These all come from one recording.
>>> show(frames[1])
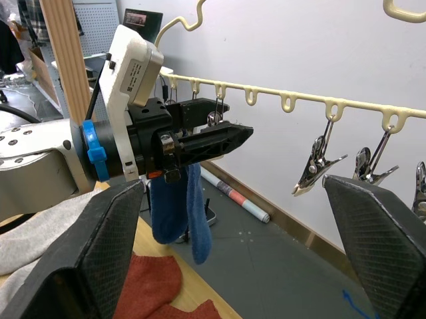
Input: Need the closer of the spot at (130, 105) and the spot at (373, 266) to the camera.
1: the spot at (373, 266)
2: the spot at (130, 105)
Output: 1
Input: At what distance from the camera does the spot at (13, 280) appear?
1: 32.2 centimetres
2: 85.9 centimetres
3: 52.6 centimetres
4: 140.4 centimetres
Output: 1
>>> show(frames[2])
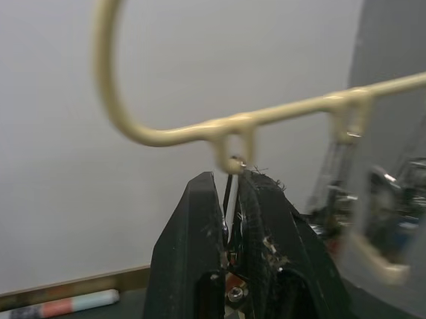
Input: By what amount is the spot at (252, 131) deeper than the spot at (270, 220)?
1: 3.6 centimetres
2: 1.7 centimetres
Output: 1
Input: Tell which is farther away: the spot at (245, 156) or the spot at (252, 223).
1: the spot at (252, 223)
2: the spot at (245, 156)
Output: 2
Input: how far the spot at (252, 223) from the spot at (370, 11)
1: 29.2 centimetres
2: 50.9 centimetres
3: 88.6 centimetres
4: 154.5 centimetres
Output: 3
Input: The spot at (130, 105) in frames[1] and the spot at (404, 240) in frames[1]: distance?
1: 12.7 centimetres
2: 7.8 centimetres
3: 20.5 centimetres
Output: 3
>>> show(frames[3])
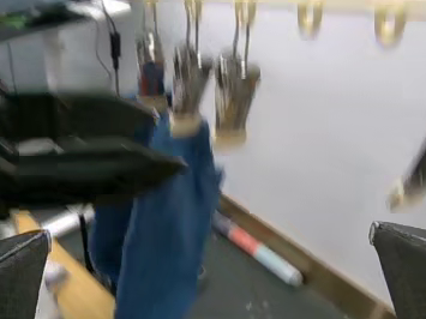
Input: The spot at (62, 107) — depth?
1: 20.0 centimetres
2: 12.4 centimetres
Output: 1
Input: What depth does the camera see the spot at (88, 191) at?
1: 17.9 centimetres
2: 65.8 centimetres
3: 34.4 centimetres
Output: 1
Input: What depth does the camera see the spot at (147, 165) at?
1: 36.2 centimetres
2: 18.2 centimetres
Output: 2
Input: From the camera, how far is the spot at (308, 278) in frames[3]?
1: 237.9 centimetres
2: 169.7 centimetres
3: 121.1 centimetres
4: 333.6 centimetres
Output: 3
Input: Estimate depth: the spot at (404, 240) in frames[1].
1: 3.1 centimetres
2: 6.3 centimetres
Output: 2
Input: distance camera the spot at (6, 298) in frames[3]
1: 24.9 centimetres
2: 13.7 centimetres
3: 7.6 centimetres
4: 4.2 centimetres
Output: 3
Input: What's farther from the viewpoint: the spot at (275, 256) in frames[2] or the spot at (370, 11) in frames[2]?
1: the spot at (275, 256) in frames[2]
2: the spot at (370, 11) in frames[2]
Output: 2
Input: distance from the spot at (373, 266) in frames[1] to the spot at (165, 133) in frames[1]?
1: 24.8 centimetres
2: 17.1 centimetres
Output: 2
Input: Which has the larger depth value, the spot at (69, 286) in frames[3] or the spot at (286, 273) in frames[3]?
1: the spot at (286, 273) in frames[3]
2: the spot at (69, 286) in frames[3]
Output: 1
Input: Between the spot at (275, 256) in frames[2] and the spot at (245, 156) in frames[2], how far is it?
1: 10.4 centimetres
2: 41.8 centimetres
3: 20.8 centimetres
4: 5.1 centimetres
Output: 4
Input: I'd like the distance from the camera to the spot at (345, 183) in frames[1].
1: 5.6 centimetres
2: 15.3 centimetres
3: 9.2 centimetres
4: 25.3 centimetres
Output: 3
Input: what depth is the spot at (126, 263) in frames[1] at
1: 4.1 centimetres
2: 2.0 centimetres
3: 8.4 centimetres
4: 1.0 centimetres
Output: 3
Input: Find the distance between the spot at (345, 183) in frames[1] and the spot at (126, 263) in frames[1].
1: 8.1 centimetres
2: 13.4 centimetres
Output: 1
